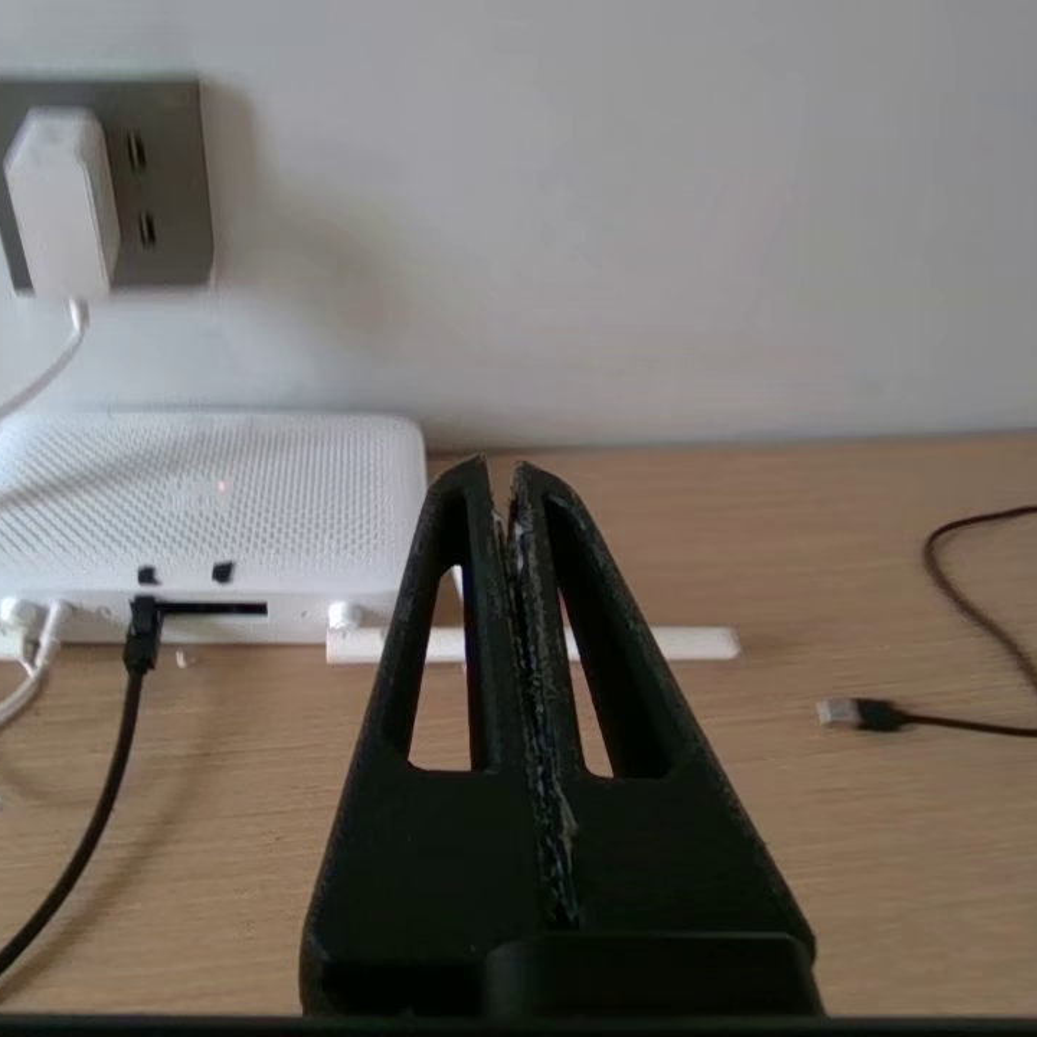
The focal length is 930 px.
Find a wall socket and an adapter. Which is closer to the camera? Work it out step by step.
Wall socket: pixel (166, 180), depth ≈ 38.7 cm
Adapter: pixel (61, 202), depth ≈ 33.9 cm
Comparison: 33.9 < 38.7
Closer to the camera: adapter
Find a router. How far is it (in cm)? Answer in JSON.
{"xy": [187, 504], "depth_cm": 41.2}
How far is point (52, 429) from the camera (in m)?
0.444
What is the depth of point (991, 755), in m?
0.395
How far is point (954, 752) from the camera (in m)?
0.395
